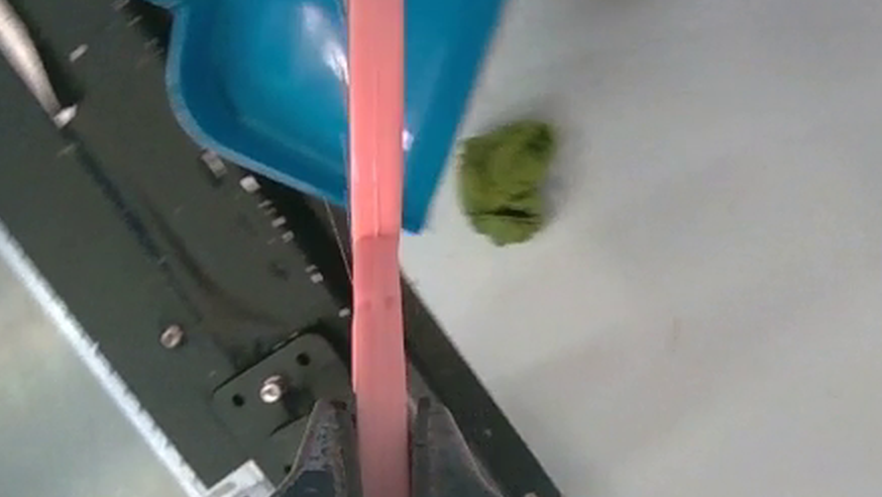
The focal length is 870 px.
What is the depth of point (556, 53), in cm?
32.1
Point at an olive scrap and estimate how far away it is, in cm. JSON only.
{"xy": [511, 180], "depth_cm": 32.2}
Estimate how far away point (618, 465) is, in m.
0.372
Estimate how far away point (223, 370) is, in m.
0.397
